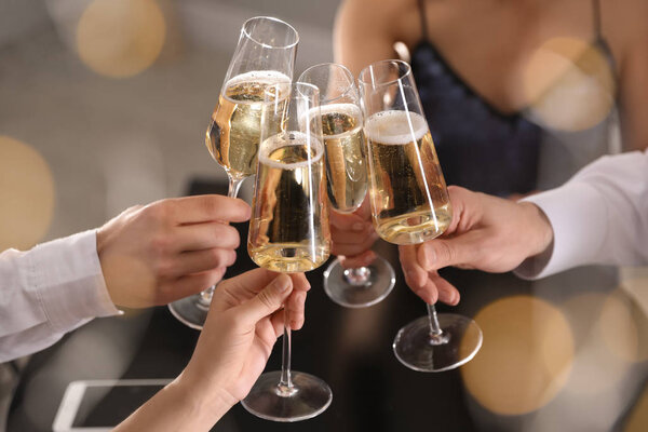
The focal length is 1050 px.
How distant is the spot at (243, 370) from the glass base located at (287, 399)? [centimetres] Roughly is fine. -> 6 cm
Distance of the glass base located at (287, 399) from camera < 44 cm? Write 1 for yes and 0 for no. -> 0
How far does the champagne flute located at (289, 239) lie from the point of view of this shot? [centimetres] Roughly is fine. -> 70 cm
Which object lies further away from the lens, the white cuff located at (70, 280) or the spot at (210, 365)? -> The white cuff located at (70, 280)
